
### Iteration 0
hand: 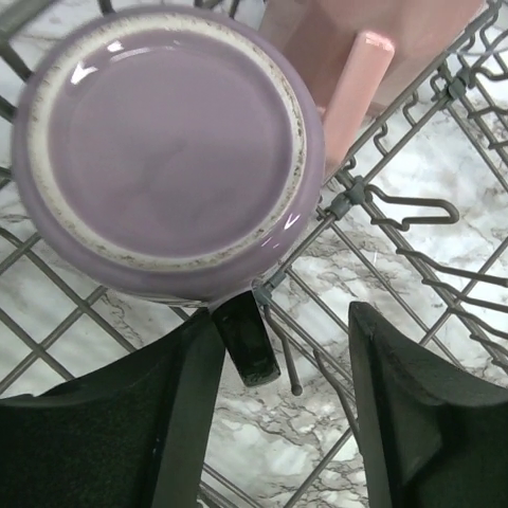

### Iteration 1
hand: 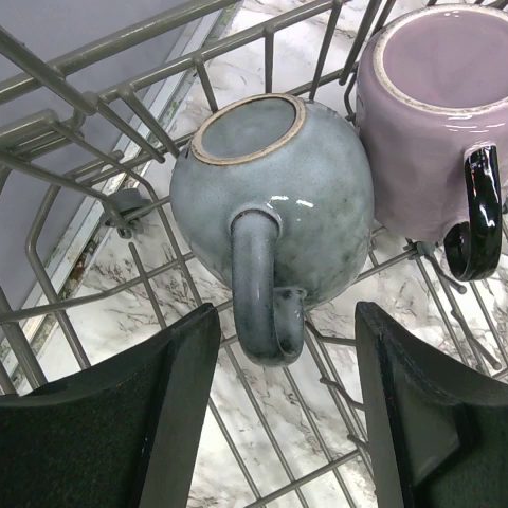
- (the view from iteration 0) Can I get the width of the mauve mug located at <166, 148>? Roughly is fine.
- For the mauve mug located at <166, 148>, the width is 77 millimeters.
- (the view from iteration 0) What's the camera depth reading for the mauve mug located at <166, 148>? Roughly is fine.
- The picture puts the mauve mug located at <166, 148> at a depth of 110 millimeters.
